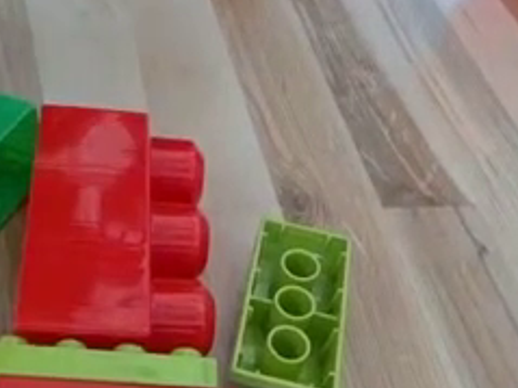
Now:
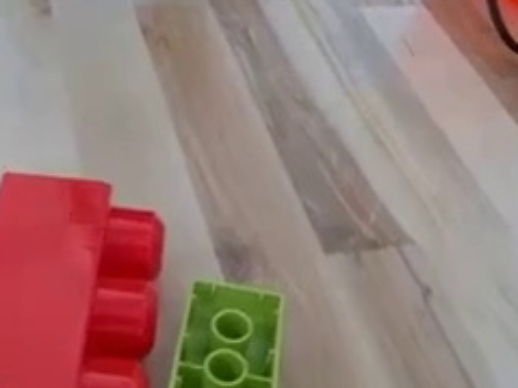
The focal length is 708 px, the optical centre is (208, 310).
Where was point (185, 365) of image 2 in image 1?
[256, 298]
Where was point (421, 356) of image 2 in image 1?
[476, 310]
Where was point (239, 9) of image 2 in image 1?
out of view
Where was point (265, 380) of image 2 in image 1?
[331, 318]
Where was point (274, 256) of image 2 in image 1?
[334, 206]
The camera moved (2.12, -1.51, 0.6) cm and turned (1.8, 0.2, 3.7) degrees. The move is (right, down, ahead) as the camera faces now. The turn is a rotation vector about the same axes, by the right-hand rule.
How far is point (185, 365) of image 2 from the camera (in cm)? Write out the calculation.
Match in image 1: (256, 298)
Lens distortion: small
Corrected for the turn = (256, 298) rotated by (-1.8, -0.2, -3.7) degrees = (253, 317)
Shift in x = 253 - 185 = 68 px
Pixels from centre = 253 - 208 = 45 px
Depth = (focal length * move right - pixels from centre * move ahead) / shift = (708 * 2.12 - 45 * 0.6) / 68 = (1500.96 - 27) / 68 = 1473.96 / 68 = 21.7 cm
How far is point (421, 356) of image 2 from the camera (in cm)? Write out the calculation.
Match in image 1: (476, 310)
Lens distortion: small
Corrected for the turn = (476, 310) rotated by (-1.8, -0.2, -3.7) degrees = (473, 315)
Shift in x = 473 - 421 = 52 px
Pixels from centre = 473 - 208 = 265 px
Depth = (focal length * move right - pixels from centre * move ahead) / shift = (708 * 2.12 - 265 * 0.6) / 52 = (1500.96 - 159) / 52 = 1341.96 / 52 = 25.8 cm
